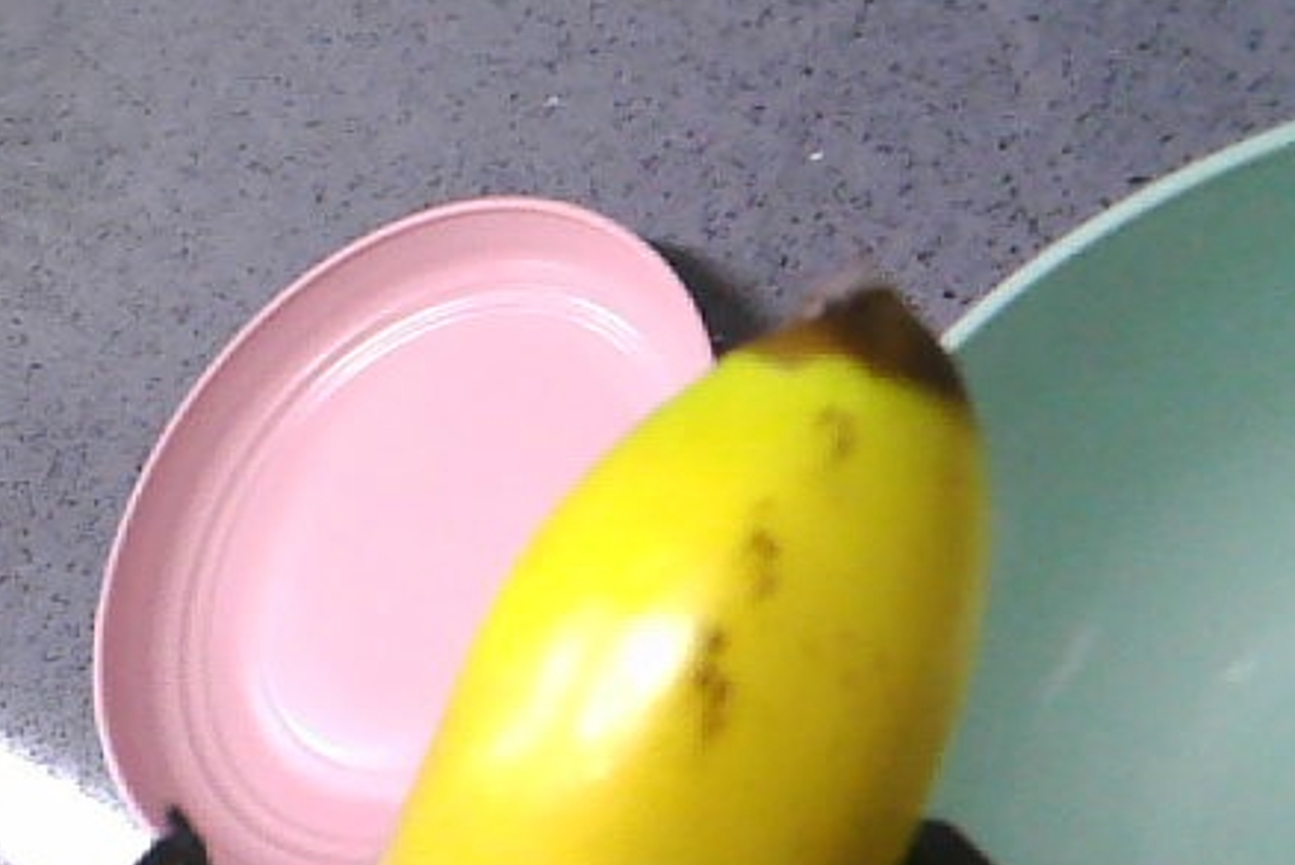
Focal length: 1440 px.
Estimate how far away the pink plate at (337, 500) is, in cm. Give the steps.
Physical span ≈ 19.7 cm
Opposite edges: (153, 818), (565, 205)
Span in the image = √((565 - 153)² + (818 - 205)²) = 739 px
Distance = focal length · physical span / span in the image = 1440 · 19.7 / 739 = 38.4 cm
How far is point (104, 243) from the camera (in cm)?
56.9
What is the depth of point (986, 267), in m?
0.344
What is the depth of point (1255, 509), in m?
0.247
